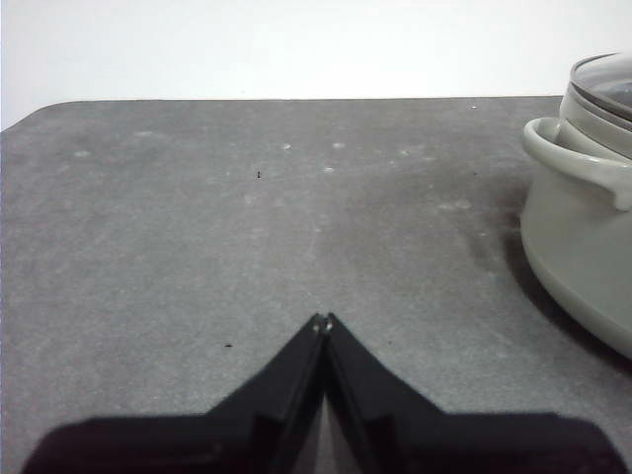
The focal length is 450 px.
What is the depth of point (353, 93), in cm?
73.2
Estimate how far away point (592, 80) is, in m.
0.308
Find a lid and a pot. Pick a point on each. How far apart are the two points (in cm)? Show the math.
Lid: at (606, 71), depth ≈ 31.8 cm
Pot: at (576, 219), depth ≈ 25.9 cm
Offset in the image plane ≈ 12.1 cm
Depth offset = 31.8 - 25.9 = 5.9 cm
Distance = √(offset in the image plane² + depth offset²) = √(12.1² + 5.9²) = 13.5 cm
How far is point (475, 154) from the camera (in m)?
0.538
